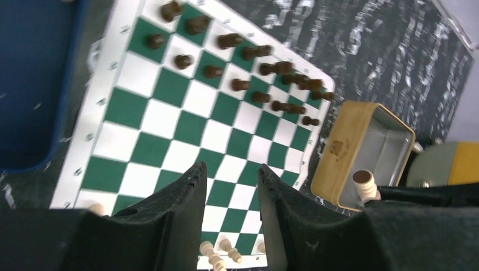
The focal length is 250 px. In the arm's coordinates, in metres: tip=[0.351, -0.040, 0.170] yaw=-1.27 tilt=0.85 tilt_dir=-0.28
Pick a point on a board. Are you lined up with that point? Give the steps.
Board: at (165, 118)
Going straight down, the gripper lands at: (161, 130)
Error right in the picture ≈ 0.005 m
Error up in the picture ≈ 0.013 m
Picture right, in the arm's axes = (cos(yaw), sin(yaw)) = (cos(-1.27), sin(-1.27)) = (0.296, -0.955)
Picture up, in the arm's axes = (-sin(yaw), cos(yaw)) = (0.955, 0.296)
Move = error right × picture right + error up × picture up = 0.005 × (0.296, -0.955) + 0.013 × (0.955, 0.296) = (0.014, -0.001) m
New position = tip + move = (0.351, -0.040) + (0.014, -0.001) = (0.365, -0.041) m
Distance to move = √(0.014² + (-0.001)²) = 0.014 m
Lined up (within 0.02 m)? 0.014 < 0.02, so yes
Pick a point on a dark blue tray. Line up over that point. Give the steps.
Dark blue tray: at (40, 22)
Going straight down, the gripper lands at: (161, 130)
Error right in the picture ≈ -0.096 m
Error up in the picture ≈ 0.101 m
Picture right, in the arm's axes = (cos(yaw), sin(yaw)) = (cos(-1.27), sin(-1.27)) = (0.296, -0.955)
Picture up, in the arm's axes = (-sin(yaw), cos(yaw)) = (0.955, 0.296)
Move = error right × picture right + error up × picture up = -0.096 × (0.296, -0.955) + 0.101 × (0.955, 0.296) = (0.068, 0.122) m
New position = tip + move = (0.351, -0.040) + (0.068, 0.122) = (0.419, 0.082) m
Distance to move = √(0.068² + 0.122²) = 0.140 m
Lined up before moving (within 0.02 m)? 0.140 ≥ 0.02, so no
